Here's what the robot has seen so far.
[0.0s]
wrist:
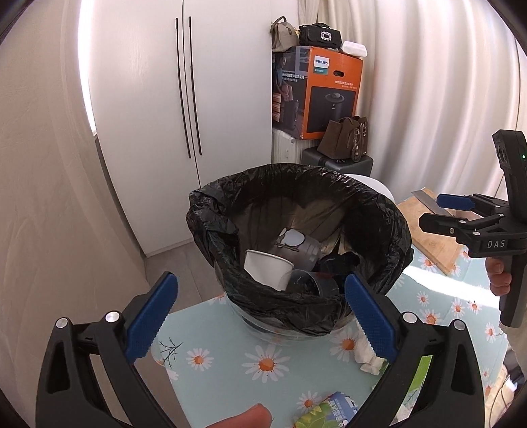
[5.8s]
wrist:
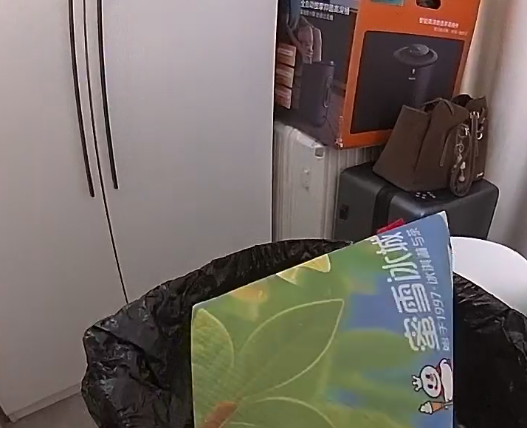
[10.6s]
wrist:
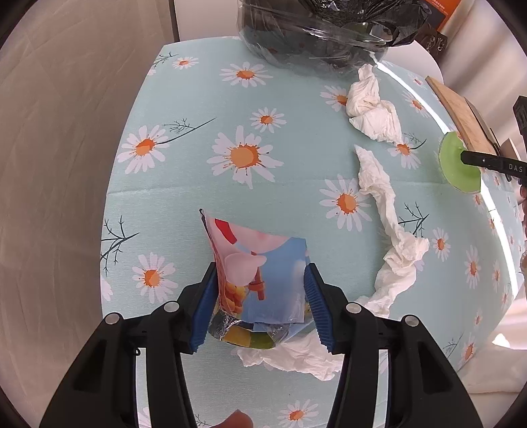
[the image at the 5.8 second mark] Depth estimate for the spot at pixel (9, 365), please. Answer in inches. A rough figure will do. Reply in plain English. 44 inches, roughly.
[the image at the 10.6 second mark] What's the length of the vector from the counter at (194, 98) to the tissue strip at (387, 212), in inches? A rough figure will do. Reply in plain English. It comes to 9 inches.
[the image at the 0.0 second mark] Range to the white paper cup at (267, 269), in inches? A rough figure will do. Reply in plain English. It's roughly 12 inches from the lens.
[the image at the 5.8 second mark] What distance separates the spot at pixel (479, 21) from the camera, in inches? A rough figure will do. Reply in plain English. Its depth is about 44 inches.
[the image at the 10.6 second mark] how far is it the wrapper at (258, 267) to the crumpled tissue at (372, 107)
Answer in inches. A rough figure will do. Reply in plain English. Estimated: 8 inches.
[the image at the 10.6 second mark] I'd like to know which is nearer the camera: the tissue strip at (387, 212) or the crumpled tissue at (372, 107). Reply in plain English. The tissue strip.
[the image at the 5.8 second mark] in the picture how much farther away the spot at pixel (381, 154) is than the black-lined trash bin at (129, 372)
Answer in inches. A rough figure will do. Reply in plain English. by 35 inches
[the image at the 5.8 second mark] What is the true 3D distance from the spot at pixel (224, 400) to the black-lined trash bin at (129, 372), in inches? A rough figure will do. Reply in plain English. The distance is about 6 inches.
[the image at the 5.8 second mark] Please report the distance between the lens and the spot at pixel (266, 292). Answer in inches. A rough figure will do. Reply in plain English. Roughly 4 inches from the viewpoint.
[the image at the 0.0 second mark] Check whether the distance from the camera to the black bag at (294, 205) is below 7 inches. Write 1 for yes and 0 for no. 0
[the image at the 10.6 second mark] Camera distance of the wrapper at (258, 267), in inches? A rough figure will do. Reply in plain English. Somewhere near 5 inches.
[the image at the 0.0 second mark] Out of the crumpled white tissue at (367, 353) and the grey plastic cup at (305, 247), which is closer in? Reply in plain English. The crumpled white tissue, it seems.
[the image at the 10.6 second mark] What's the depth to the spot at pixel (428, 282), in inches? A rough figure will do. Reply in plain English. About 6 inches from the camera.
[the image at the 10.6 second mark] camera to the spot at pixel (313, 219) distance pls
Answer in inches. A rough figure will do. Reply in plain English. I'd say 7 inches.
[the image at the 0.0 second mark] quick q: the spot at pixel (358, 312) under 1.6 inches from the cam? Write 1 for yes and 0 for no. 0
